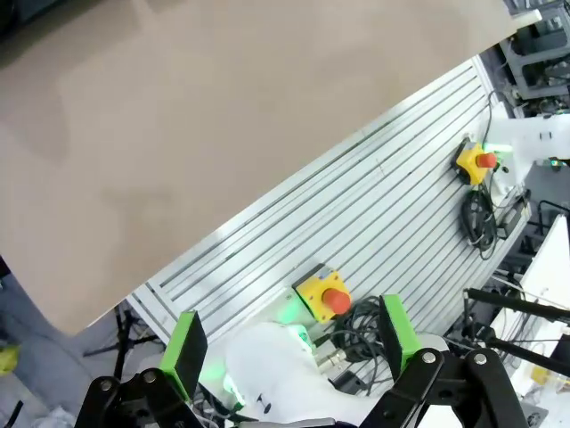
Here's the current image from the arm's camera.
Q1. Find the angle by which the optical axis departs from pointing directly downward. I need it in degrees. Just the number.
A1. 23

